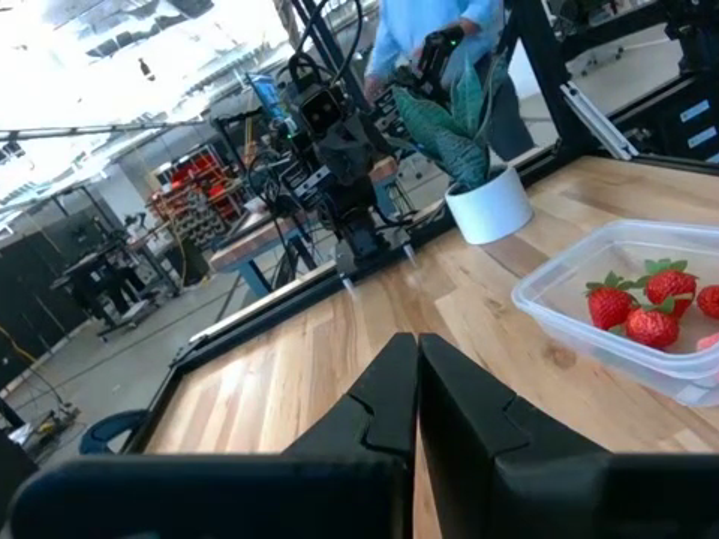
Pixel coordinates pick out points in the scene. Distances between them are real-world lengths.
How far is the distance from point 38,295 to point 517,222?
5128 millimetres

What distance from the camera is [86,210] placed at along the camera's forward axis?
15.742ft

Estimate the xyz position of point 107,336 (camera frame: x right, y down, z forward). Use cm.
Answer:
(-268.1, 71.1, 524.6)

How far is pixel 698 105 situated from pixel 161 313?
5.306 meters

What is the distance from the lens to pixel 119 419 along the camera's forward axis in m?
0.648

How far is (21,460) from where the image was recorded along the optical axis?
3.105m

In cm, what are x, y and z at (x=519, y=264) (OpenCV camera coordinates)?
(17.8, -0.6, 53.5)

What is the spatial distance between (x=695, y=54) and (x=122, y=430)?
100.0cm

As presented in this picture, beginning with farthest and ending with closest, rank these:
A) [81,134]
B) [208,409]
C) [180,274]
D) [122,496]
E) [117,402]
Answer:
[180,274], [81,134], [117,402], [208,409], [122,496]

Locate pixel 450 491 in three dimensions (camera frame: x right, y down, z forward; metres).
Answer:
(0.015, 0.036, 0.076)

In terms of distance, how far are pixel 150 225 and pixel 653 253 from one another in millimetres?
5188

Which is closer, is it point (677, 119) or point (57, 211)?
point (677, 119)

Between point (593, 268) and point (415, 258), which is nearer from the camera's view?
point (593, 268)

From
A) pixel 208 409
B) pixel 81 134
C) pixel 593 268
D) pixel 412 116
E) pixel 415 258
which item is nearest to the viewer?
pixel 593 268

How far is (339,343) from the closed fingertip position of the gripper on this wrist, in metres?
0.498

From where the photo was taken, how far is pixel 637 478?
0.112 feet

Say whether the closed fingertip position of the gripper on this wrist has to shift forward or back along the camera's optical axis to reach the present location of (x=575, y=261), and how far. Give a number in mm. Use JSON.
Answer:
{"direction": "forward", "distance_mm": 275}

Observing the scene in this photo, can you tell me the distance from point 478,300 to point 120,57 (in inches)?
196.29

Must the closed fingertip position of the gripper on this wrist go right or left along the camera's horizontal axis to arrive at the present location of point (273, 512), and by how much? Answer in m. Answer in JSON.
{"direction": "left", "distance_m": 0.021}

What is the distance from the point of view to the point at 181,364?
791mm

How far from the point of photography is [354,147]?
2.027ft

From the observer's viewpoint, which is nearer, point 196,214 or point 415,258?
point 415,258

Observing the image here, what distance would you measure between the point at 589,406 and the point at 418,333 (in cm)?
22.6

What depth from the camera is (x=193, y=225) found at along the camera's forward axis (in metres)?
5.071

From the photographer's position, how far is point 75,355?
4.775 m

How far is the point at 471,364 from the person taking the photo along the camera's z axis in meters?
0.087

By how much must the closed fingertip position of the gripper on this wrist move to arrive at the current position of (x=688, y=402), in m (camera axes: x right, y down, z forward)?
(0.179, 0.058, 0.166)
